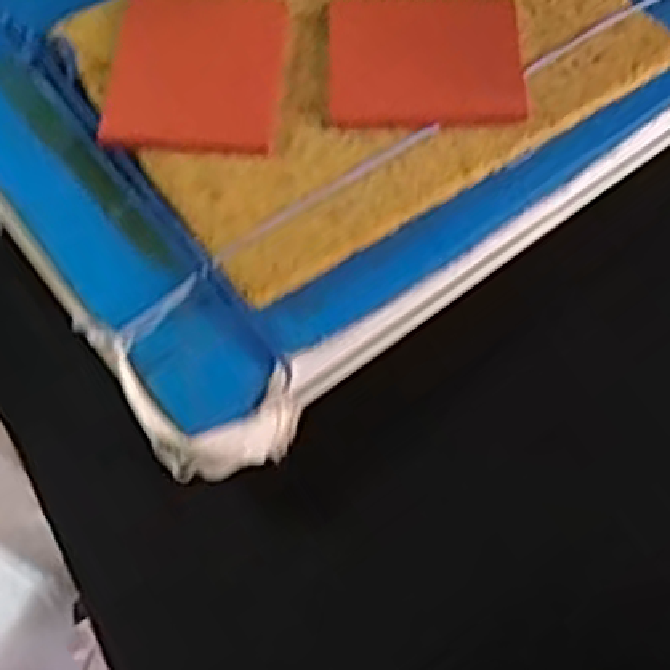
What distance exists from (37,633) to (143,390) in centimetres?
18.8

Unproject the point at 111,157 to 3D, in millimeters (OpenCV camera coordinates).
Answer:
(-100, -79, 445)

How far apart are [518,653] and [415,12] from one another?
1.041 ft

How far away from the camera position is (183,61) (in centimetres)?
46.2

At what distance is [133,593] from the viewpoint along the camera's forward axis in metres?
0.47

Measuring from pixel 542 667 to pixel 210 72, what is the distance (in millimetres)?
327

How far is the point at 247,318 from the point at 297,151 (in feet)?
0.27

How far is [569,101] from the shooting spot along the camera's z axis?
452 millimetres

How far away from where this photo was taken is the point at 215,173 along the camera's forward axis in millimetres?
435

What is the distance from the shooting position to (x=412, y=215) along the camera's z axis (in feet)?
1.41

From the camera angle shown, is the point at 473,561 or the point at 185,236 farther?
the point at 473,561

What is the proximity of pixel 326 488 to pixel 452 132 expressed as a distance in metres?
0.18

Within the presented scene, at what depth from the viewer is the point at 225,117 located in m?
0.45

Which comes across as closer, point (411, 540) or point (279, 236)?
point (279, 236)

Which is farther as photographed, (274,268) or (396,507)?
(396,507)

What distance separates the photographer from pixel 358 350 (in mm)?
428

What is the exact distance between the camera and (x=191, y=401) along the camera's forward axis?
40.3 centimetres

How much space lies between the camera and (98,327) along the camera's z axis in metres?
0.42

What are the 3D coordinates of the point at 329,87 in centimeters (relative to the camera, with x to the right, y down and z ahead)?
(-0.2, -11.5, 45.4)

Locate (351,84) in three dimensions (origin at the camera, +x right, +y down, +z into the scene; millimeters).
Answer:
(8, -117, 455)

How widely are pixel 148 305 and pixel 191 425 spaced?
2.20 inches
